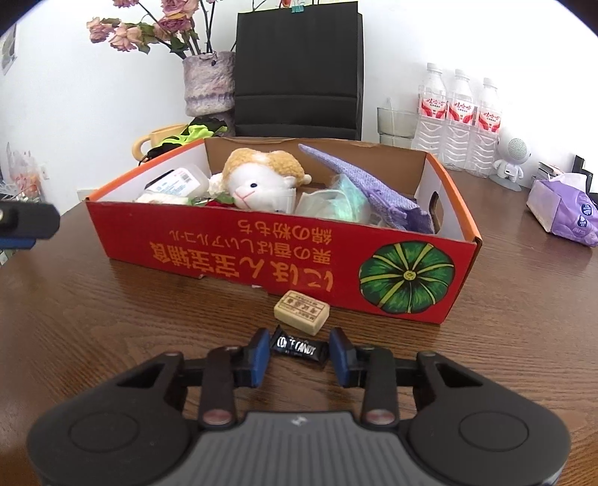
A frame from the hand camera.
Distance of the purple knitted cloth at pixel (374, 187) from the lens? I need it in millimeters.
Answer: approximately 196 millimeters
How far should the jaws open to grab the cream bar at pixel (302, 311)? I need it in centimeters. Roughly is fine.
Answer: approximately 2 centimeters
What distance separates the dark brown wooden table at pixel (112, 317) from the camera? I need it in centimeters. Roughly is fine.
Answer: approximately 18 centimeters
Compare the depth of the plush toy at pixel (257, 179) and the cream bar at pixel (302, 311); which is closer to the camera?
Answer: the cream bar
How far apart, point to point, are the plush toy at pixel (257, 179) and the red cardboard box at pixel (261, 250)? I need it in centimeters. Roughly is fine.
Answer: approximately 12 centimeters
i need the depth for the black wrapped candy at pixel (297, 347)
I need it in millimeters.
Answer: approximately 161 millimeters
